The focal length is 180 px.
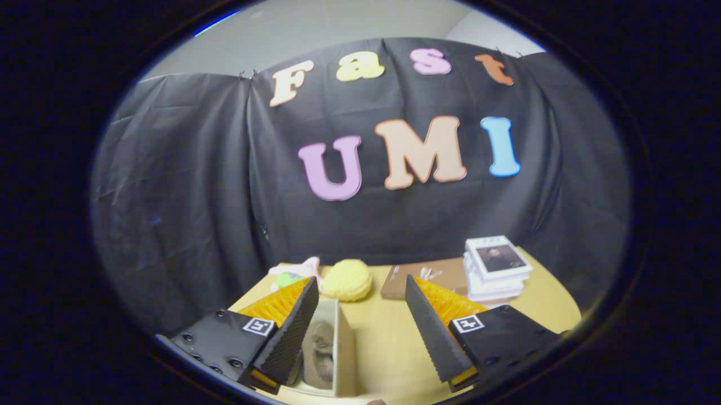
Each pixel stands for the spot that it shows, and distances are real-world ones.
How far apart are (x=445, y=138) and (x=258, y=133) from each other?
1.030 meters

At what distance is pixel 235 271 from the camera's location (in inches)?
32.56

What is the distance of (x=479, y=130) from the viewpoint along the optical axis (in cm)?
65.7

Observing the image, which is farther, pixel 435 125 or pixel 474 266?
pixel 435 125

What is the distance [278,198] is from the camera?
3.175 ft

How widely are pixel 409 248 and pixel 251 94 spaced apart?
4.911 feet

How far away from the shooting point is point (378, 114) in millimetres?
749

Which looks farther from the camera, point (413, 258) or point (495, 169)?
point (413, 258)

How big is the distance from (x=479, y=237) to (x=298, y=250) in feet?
3.235

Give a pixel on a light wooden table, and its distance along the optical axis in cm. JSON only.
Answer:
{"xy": [383, 343], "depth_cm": 33.9}

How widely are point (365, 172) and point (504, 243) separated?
2.251ft

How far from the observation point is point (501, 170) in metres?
0.673

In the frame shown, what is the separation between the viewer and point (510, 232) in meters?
0.705

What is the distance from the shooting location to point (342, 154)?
833mm

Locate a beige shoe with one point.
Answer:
[320, 354]

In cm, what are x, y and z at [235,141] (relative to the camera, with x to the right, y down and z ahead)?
(-75.9, -45.8, 81.3)

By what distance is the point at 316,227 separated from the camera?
95.0cm

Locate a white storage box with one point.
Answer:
[343, 351]

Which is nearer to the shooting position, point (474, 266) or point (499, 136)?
point (474, 266)

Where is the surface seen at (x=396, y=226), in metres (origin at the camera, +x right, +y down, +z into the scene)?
(0.150, 0.094, 0.865)

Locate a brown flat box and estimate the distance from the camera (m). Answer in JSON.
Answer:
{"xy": [434, 275], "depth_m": 0.519}
